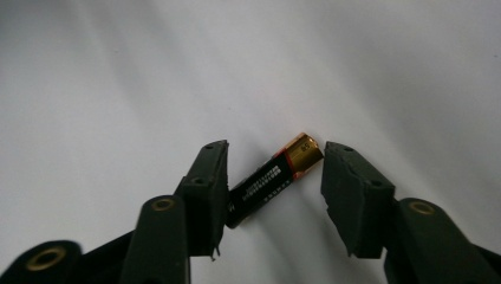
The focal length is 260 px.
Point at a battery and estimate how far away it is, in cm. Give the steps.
Position in the image: (293, 161)
Edge pixels: (259, 168), (278, 192)
Apparent size = sqrt((278 - 259)**2 + (192 - 168)**2) = 31 px
Real size ~ 1.2 cm
Distance from the camera = focal length * real size / apparent size = 260 * 1.2 / 31 = 10.1 cm
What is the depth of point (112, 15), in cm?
16.4
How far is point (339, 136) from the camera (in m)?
0.114
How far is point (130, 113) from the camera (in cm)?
14.3
